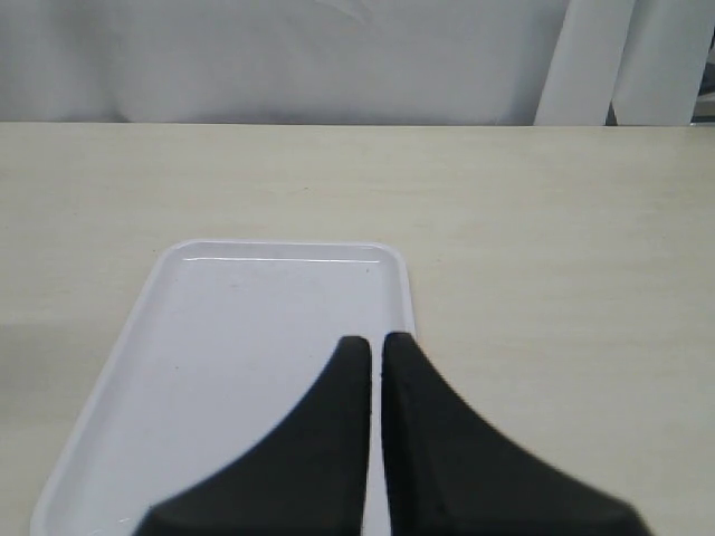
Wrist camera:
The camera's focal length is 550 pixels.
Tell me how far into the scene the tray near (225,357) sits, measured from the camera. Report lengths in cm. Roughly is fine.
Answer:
~35cm
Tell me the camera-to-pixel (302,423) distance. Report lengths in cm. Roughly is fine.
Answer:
~8cm
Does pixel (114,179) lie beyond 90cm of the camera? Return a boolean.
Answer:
false
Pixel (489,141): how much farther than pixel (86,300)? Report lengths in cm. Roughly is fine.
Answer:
~23cm
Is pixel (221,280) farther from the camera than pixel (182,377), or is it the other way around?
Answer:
pixel (221,280)
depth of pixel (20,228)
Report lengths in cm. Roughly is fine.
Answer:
~45cm
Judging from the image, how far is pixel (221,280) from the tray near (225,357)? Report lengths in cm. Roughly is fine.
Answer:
~8cm
